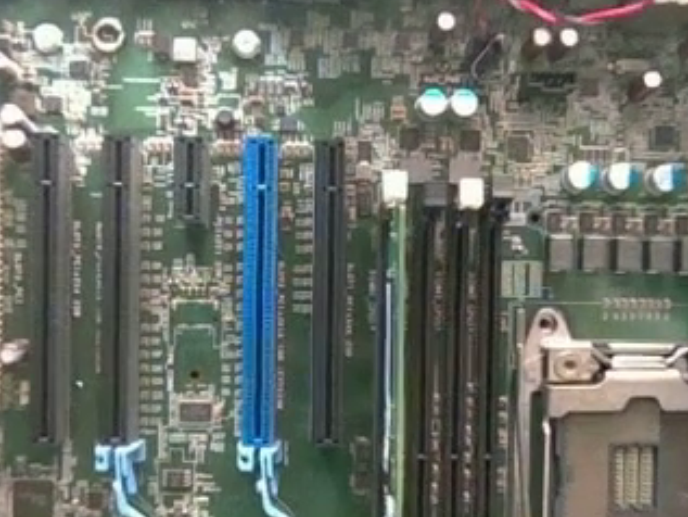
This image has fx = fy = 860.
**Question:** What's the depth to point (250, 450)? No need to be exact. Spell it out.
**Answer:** Two hundred forty-seven millimetres

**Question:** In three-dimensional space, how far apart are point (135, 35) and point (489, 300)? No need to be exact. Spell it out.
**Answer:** One hundred thirty-four millimetres

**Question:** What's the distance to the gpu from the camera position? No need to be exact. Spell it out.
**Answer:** Not visible

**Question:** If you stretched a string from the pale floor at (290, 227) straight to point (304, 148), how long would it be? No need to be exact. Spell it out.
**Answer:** Pale floor not visible

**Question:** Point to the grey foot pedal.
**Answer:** Not in the image

